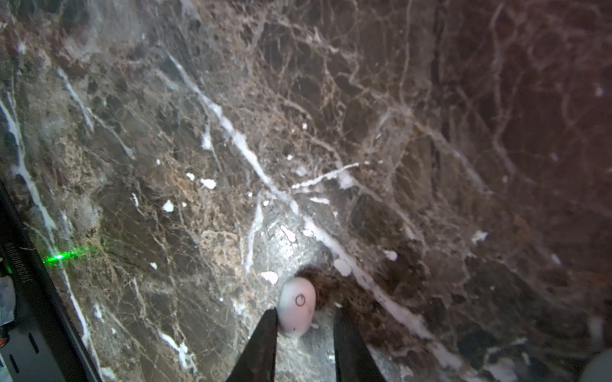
[INFO] estimated depth of the white earbud seen at (297, 302): 3 in
[INFO] sensor-to-point (97, 188) distance: 5 in
[INFO] point (539, 92) z distance from camera: 3 in
[INFO] camera range to point (277, 36): 4 in
[INFO] point (491, 308) distance from viewpoint: 3 in
[INFO] viewer distance to point (384, 326): 4 in
[INFO] depth at point (268, 233): 4 in
